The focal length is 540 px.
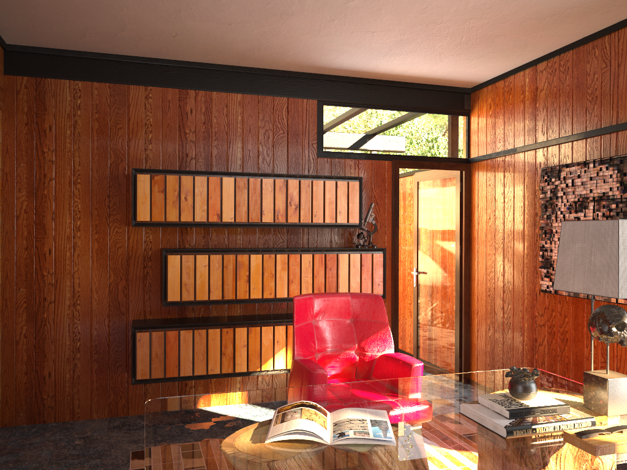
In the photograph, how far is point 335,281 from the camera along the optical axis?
4021 mm

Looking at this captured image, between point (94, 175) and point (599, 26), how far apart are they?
342 centimetres

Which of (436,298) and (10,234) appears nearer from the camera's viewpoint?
(10,234)

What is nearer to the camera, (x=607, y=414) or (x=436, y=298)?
(x=607, y=414)

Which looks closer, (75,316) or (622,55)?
(622,55)

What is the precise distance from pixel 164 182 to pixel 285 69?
1.31 meters

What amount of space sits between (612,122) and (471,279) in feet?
6.01

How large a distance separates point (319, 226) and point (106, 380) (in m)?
1.88

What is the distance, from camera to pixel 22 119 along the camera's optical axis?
3.69 meters

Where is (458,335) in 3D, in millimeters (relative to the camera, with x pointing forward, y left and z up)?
(4774, -1279, -880)

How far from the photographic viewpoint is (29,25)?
3.31 meters

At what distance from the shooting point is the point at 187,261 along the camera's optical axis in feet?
12.2

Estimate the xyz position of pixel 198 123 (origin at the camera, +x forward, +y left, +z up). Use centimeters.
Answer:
(404, 85, 83)

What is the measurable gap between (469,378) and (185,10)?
249 centimetres

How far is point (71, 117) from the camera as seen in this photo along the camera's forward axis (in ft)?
12.4

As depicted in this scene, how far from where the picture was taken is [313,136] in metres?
4.30

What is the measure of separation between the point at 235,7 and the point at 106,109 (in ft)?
4.47

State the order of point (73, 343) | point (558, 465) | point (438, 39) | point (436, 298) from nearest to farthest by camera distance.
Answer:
1. point (558, 465)
2. point (438, 39)
3. point (73, 343)
4. point (436, 298)

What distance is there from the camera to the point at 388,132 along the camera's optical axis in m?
4.52

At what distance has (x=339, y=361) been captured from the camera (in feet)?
10.6

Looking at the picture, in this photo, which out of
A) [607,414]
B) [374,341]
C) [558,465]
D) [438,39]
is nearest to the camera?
[558,465]

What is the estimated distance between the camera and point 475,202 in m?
4.65

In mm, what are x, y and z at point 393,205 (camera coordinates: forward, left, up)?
(4500, -662, 241)
